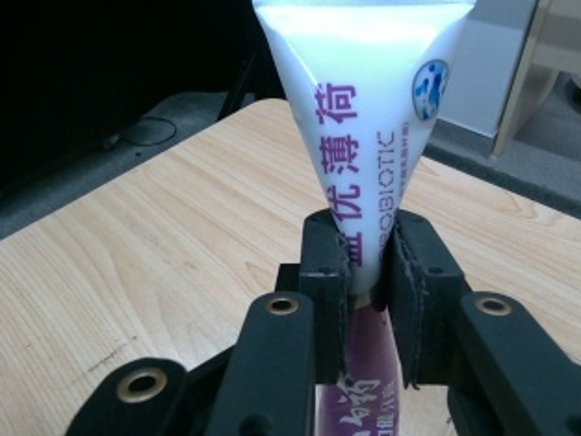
1. What distance is there between the surface at (474,359) and the surface at (522,13) in metres? Digits only.
1.254
2. What distance is there between the surface at (231,321) and the surface at (539,125) in metres? Digits only.
1.545
3. What distance is there between the white tube at pixel (362,115) and the surface at (372,190) in metres? Digits only.
0.016
4. What distance is there between the surface at (188,104) and the surface at (195,188) in metres? Digits only.
1.550
5. Guess how far the surface at (372,190) is from the lens. (Unit: metres) Digits only.
0.082
